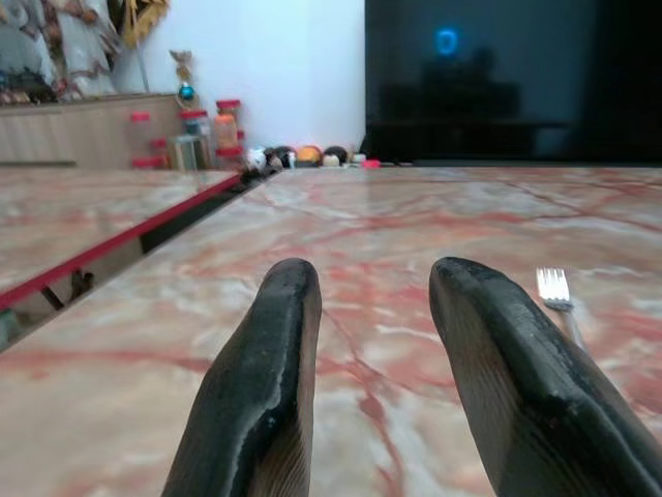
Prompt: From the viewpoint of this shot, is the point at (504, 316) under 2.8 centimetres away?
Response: no

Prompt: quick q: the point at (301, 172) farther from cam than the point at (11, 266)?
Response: yes

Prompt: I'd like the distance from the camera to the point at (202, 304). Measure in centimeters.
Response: 40.2 centimetres

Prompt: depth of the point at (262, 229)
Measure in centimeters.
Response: 60.6 centimetres

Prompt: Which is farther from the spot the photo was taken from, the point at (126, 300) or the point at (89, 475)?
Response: the point at (126, 300)

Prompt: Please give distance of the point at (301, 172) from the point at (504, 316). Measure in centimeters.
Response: 92.1 centimetres

